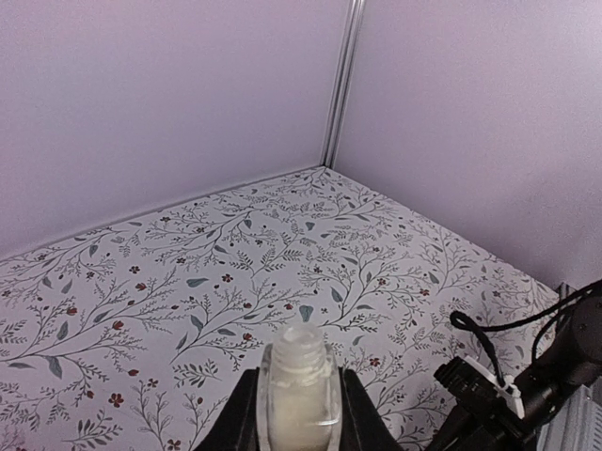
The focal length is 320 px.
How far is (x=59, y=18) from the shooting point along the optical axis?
31.4 centimetres

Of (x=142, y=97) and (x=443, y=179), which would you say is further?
(x=443, y=179)

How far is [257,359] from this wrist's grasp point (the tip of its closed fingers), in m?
0.278

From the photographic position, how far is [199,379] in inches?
12.15

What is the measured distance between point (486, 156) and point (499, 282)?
0.285 metres

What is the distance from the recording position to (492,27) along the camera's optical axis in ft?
1.722

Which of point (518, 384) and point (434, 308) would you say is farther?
point (434, 308)

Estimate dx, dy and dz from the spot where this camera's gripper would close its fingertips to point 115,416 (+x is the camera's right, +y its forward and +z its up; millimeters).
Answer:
(-184, 151, -145)

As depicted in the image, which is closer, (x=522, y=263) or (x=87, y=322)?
(x=87, y=322)

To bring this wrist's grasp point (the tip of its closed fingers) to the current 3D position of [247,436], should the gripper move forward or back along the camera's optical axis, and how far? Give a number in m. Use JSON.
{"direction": "back", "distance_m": 0.034}

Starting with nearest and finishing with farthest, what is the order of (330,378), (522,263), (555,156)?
1. (330,378)
2. (555,156)
3. (522,263)

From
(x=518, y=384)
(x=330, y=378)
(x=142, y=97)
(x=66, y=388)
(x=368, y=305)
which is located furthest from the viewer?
(x=142, y=97)

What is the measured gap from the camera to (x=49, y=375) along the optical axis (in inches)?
10.06

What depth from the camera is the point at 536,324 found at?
0.442 metres

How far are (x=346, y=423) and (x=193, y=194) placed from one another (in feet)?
2.115

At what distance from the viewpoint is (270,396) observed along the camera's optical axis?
0.245ft

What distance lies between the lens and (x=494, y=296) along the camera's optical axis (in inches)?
19.77

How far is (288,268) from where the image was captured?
1.634 ft

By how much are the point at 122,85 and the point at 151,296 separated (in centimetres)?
34.3

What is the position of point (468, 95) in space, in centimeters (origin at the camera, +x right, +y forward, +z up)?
(38.8, 62.1, 28.6)

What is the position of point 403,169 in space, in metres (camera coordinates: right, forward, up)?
(0.276, 0.797, 0.134)

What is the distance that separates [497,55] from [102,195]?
33.40 inches

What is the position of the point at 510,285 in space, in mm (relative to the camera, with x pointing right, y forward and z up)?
(423, 536, -128)

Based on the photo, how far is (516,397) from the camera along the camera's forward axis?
185 millimetres

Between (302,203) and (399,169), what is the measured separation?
297 mm

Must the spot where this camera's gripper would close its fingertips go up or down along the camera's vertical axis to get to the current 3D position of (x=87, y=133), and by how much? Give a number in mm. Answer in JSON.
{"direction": "up", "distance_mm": 196}

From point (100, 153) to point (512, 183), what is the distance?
0.831 m
